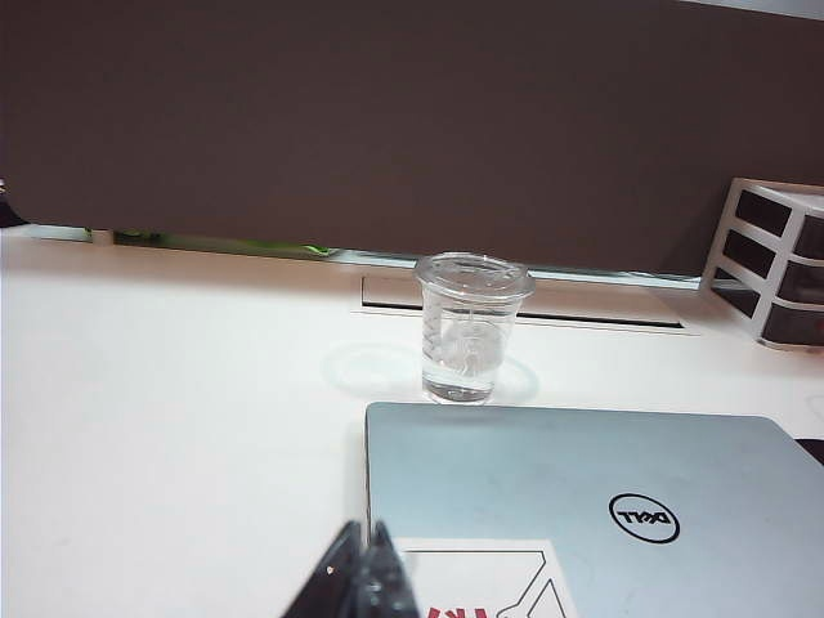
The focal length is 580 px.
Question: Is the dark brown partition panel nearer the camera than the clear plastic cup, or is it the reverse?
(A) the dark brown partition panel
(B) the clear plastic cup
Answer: (B) the clear plastic cup

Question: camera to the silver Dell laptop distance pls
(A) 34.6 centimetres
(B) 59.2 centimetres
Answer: (A) 34.6 centimetres

